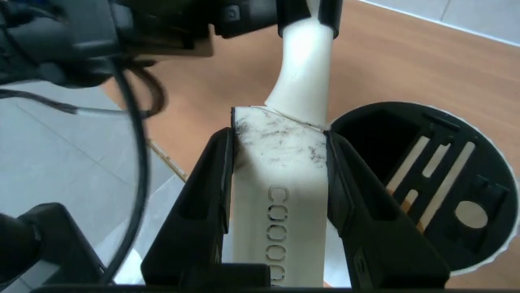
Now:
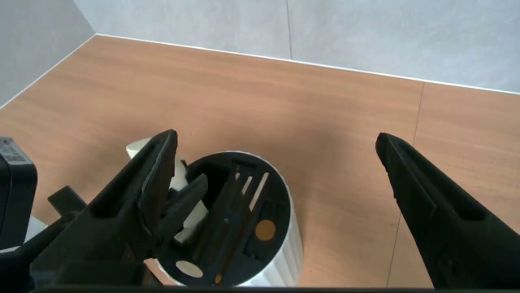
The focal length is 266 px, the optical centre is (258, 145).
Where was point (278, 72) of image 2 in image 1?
[419, 31]
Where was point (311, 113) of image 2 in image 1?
[456, 88]
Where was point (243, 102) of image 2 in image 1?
[368, 58]
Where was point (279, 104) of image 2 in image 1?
[415, 70]
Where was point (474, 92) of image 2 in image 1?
out of view
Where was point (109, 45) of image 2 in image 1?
out of view
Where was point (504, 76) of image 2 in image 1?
out of view
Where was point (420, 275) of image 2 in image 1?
out of view
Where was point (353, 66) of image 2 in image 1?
out of view
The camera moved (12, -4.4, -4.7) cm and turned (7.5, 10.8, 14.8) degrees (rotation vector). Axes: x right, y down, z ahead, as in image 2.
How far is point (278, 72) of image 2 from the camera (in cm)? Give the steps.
Same point in image 1: (419, 31)
Lens distortion: small
Without the rotation = (419, 31) rotated by (-7.5, -10.8, -14.8) degrees = (326, 51)
Shift in x = 326 - 278 = 48 px
Pixels from centre = 326 - 258 = 68 px
Depth = (focal length * move right - pixels from centre * move ahead) / shift = (266 * 12 - 68 * (-4.7)) / 48 = (3192 - (-319.6)) / 48 = 3511.6 / 48 = 73.2 cm
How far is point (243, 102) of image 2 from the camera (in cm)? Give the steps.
Same point in image 1: (368, 58)
Lens distortion: small
Without the rotation = (368, 58) rotated by (-7.5, -10.8, -14.8) degrees = (292, 81)
Shift in x = 292 - 243 = 49 px
Pixels from centre = 292 - 258 = 34 px
Depth = (focal length * move right - pixels from centre * move ahead) / shift = (266 * 12 - 34 * (-4.7)) / 49 = (3192 - (-159.8)) / 49 = 3351.8 / 49 = 68.4 cm
